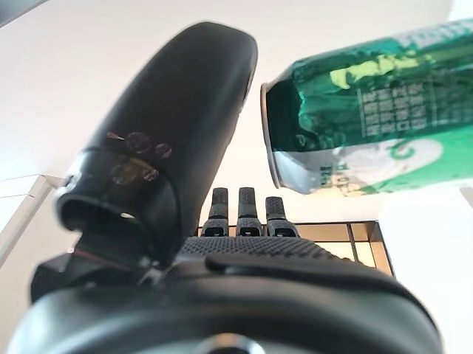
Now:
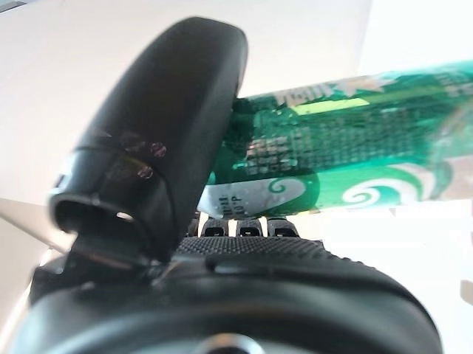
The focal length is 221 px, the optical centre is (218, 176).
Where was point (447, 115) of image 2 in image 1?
out of view
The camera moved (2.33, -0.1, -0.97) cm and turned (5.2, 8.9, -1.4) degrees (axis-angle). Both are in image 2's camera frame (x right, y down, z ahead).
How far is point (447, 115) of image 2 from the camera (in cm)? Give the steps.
In image 1: out of view, so can't triangulate
Estimated depth: about 8.3 cm
